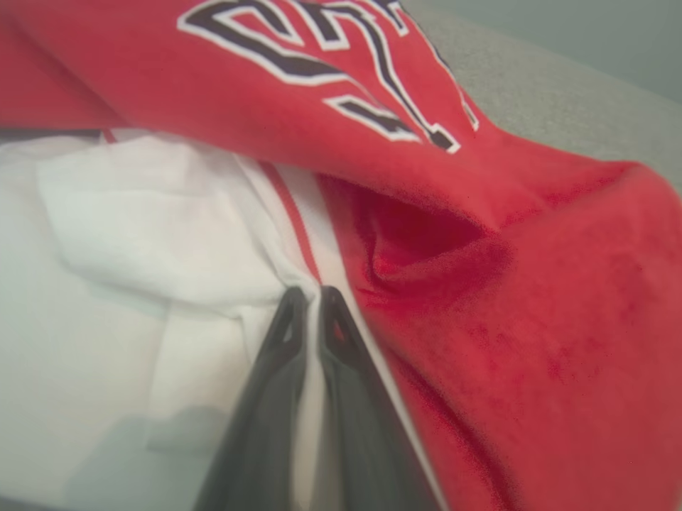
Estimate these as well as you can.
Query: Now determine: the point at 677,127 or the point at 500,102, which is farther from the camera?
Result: the point at 677,127
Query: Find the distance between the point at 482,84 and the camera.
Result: 19.3 centimeters
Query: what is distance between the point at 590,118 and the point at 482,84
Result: 6.8 centimeters
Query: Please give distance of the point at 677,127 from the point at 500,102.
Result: 13.7 centimeters
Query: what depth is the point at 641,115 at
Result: 22.3 centimeters
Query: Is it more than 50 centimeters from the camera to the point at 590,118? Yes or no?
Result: no
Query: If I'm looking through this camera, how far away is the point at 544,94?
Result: 20.5 centimeters
